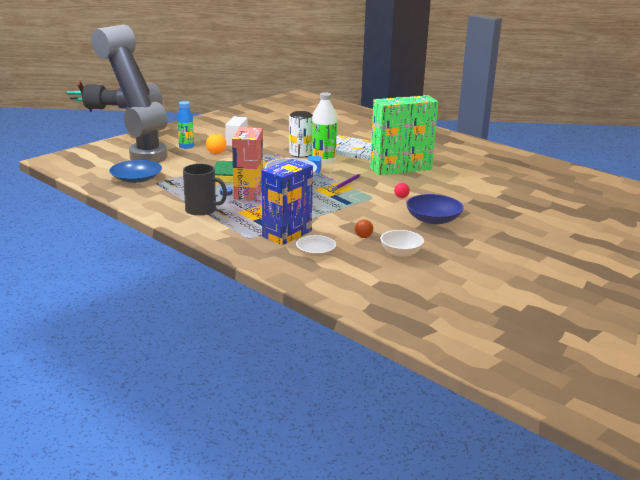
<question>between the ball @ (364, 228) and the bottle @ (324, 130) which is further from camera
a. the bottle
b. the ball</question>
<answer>a</answer>
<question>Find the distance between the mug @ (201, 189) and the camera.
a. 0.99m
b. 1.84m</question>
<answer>b</answer>
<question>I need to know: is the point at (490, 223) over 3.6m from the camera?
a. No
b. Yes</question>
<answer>a</answer>
